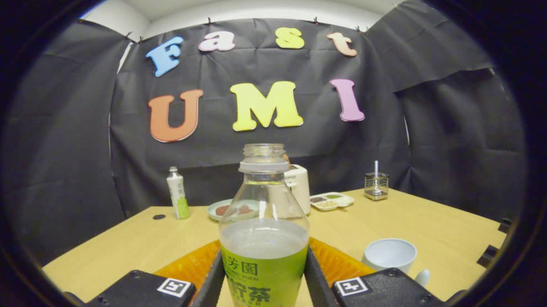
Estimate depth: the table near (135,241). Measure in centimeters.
29.6 centimeters
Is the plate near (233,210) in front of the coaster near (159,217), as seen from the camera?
yes
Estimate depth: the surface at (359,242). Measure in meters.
0.297 meters
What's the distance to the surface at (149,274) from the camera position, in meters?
0.052 meters
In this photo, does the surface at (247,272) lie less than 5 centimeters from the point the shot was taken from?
no
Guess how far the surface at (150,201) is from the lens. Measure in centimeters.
69.7 centimeters
